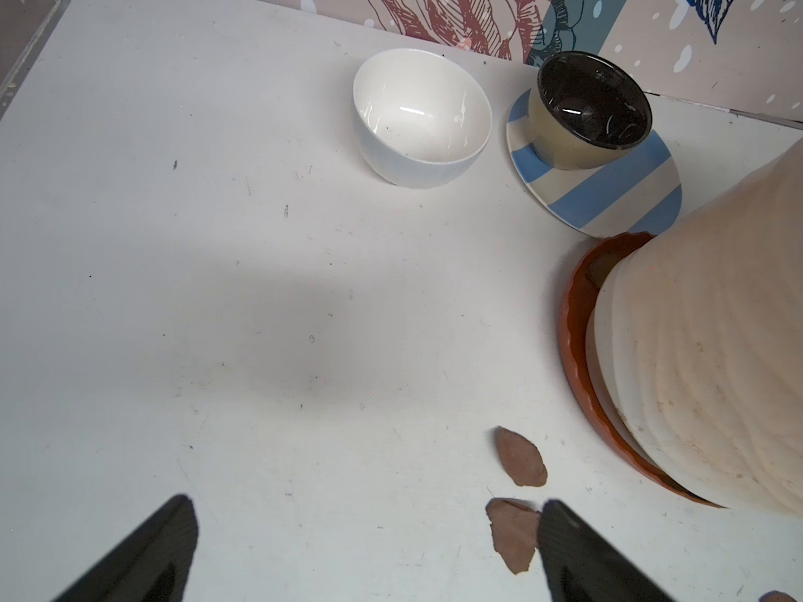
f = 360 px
Query: If the hand keeps moving straight where it points, how far until the fingertips are level with the cream ribbed ceramic pot at (738, 319) (inches)? A rough figure will do. Number only.
Result: 4
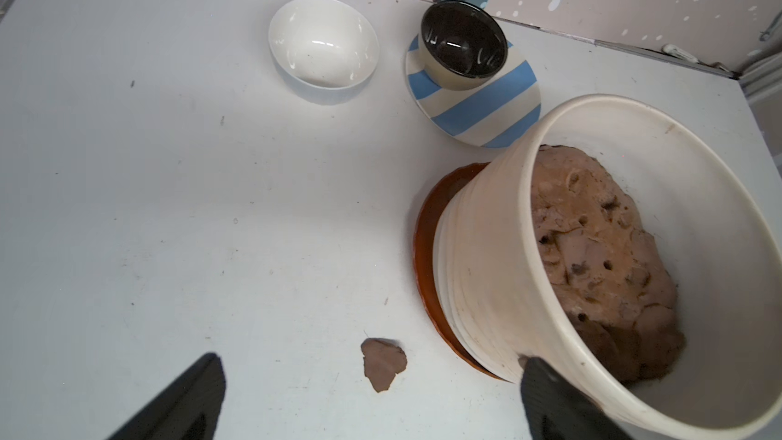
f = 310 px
Query: If the hand keeps moving straight where it points, how far until the fingertips are level with the blue-striped plate at (487, 115) (inches)? A rough figure will do. Number only.
Result: 14
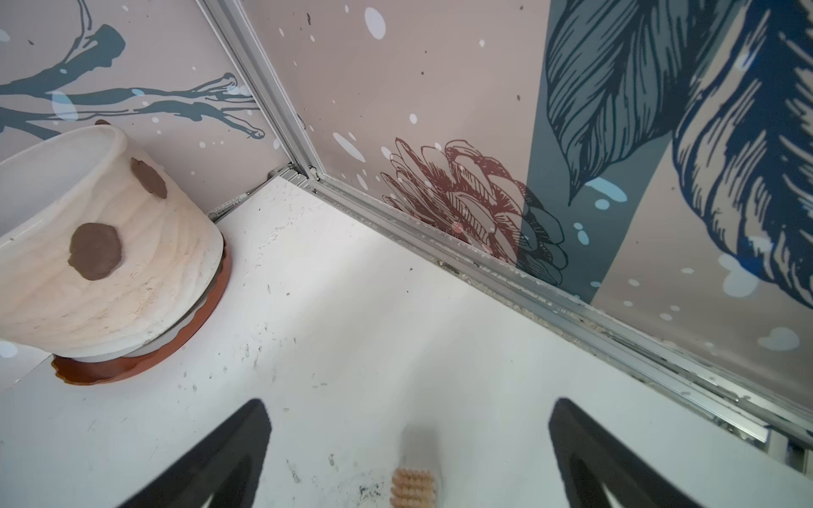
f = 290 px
Query: If the hand keeps moving straight where it points, how far until the fingertips are level with the cream ribbed ceramic pot at (89, 196) (inches)? A rough figure will do. Number only.
Result: 6
